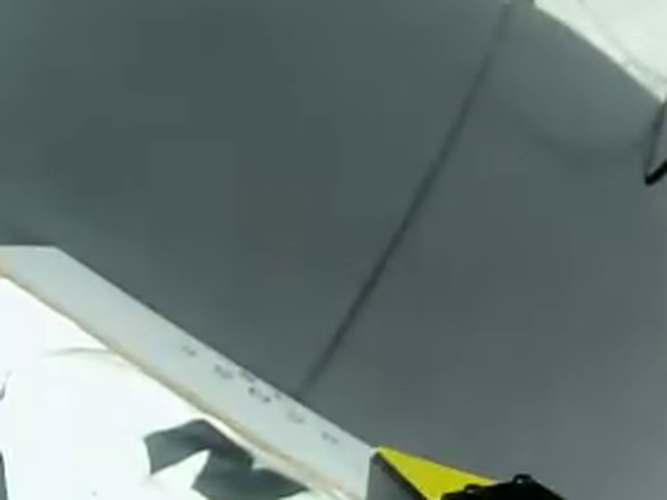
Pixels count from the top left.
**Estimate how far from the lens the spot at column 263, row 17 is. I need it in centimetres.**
Roughly 34.5 centimeters.

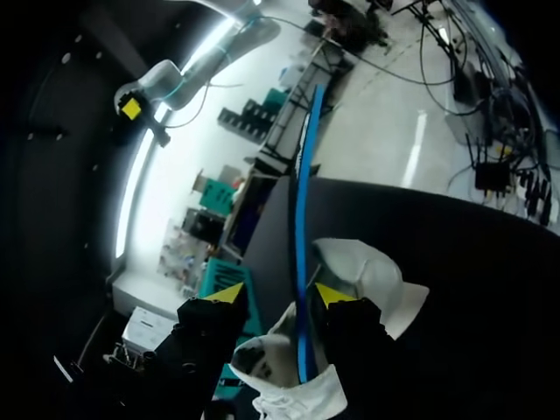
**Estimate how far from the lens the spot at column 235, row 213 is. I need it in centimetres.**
Roughly 244.2 centimeters.

